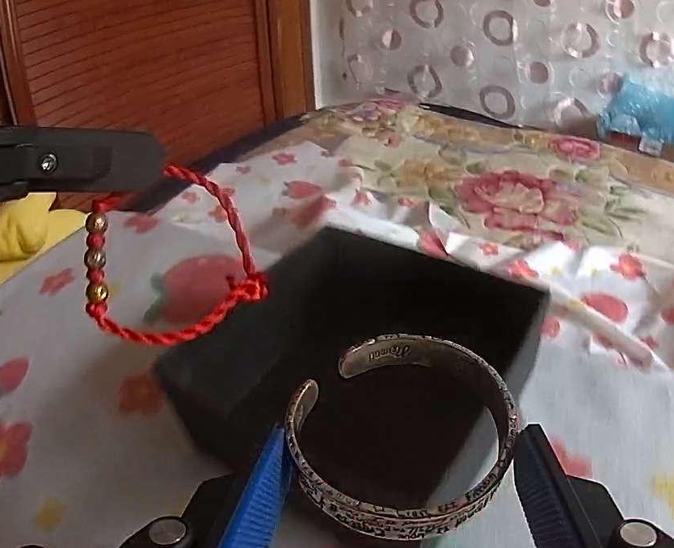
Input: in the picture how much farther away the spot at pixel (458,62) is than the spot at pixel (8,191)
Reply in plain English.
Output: Something like 1.79 m.
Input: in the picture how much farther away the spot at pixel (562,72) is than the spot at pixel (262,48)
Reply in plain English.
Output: Something like 0.44 m.
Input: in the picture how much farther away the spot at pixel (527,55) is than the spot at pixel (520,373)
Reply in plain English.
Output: Something like 1.53 m.
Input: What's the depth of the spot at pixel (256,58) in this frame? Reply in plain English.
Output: 1.24 m, roughly.
